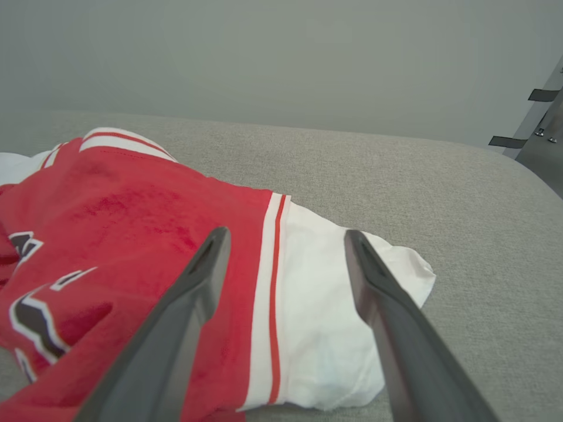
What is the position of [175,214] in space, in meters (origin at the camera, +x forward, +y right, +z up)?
(0.152, -0.057, -0.002)

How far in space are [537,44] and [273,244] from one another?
536 mm

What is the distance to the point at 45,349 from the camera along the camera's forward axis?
0.091 meters

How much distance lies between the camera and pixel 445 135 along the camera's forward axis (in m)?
0.546

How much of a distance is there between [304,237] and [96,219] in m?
0.129

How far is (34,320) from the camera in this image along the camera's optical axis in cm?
9.3

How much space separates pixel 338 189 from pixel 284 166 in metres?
0.060

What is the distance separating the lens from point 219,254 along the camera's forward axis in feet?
0.307

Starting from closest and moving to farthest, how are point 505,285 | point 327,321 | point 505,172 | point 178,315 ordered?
1. point 178,315
2. point 327,321
3. point 505,285
4. point 505,172

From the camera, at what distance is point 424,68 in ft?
1.544

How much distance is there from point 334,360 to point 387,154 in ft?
0.831

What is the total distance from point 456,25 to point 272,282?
0.490 metres

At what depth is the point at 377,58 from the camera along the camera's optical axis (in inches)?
18.48

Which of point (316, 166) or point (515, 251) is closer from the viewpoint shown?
point (515, 251)

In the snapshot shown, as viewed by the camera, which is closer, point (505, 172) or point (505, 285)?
point (505, 285)

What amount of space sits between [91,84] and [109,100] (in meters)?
0.045

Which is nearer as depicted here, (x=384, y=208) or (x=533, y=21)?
(x=384, y=208)

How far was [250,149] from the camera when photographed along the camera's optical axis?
31.6 centimetres

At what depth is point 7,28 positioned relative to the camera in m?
0.512

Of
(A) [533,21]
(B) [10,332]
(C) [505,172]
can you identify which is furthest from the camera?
(A) [533,21]

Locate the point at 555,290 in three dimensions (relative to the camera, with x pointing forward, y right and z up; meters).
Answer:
(0.206, 0.200, -0.058)

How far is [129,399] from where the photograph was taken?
2.09 inches

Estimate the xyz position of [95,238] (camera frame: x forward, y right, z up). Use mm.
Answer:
(129, -86, -13)
